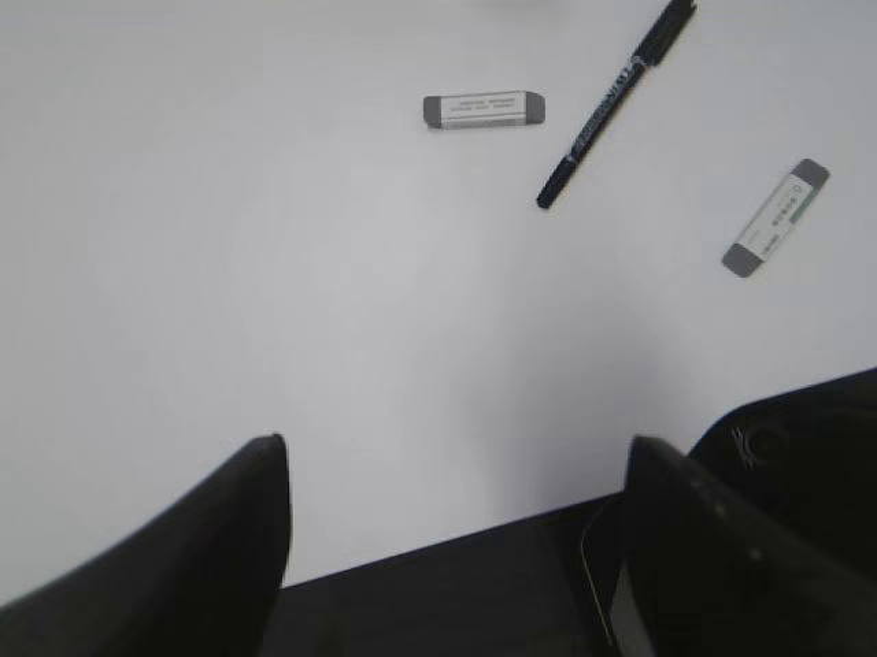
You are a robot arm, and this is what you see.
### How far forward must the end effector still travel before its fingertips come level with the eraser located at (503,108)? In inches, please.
10.8 inches

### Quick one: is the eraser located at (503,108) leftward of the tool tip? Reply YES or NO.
NO

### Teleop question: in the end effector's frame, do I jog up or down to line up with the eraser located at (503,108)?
up

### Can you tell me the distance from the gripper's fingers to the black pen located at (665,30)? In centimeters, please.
31.9 centimeters

